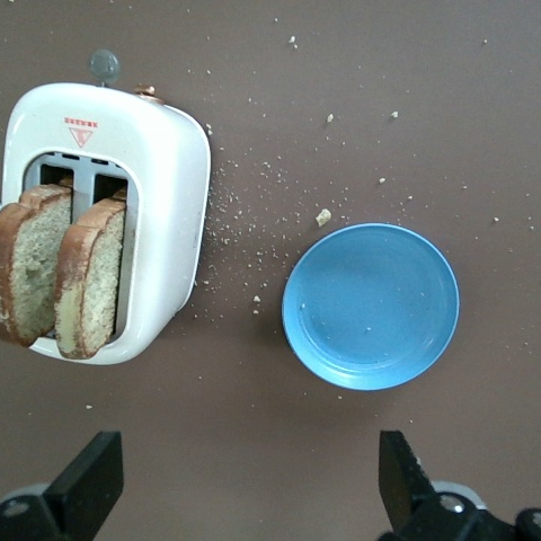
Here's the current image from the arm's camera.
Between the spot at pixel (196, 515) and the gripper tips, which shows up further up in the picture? The gripper tips
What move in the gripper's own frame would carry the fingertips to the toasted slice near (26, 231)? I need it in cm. Left by 15.5 cm, up by 8.0 cm, forward by 12.6 cm
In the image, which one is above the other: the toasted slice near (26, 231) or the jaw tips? The toasted slice near (26, 231)
